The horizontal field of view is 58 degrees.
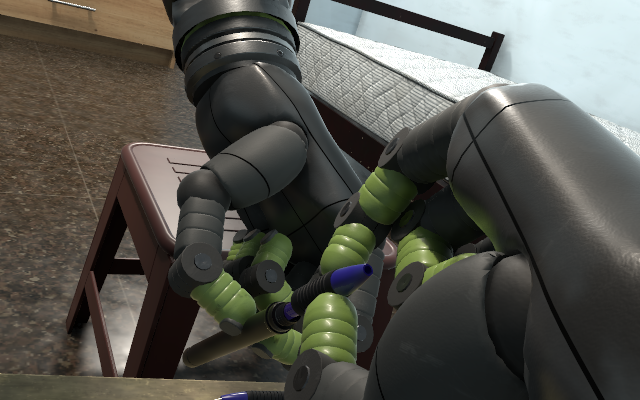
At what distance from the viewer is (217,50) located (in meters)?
0.273

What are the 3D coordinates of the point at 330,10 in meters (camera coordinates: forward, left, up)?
(3.230, -0.058, 1.053)

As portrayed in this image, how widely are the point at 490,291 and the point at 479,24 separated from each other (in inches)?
105.94

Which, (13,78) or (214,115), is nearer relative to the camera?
(214,115)

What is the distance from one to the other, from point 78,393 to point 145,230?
0.332 metres

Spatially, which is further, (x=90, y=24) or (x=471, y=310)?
(x=90, y=24)

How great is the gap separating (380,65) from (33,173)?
0.878 m

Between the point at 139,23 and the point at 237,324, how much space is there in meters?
2.403

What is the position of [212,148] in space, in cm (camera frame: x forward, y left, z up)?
(28.8, 5.3, 2.5)

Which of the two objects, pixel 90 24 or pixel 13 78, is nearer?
pixel 13 78

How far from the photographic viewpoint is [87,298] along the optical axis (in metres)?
0.757

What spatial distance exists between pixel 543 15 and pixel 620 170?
246.2 centimetres

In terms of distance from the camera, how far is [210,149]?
28.9 centimetres

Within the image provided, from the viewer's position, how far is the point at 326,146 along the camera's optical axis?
0.267m

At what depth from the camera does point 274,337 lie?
0.223 meters

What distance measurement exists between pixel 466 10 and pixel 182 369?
229.9 centimetres

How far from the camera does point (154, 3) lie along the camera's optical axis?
2.374 metres

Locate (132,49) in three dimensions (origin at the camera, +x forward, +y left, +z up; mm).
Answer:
(2460, 793, 637)

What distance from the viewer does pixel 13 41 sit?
2.171m

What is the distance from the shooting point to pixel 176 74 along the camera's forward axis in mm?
2474

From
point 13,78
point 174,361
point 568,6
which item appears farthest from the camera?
point 568,6

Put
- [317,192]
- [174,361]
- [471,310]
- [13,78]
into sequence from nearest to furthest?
[471,310]
[317,192]
[174,361]
[13,78]

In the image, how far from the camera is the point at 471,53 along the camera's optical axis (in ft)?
8.551
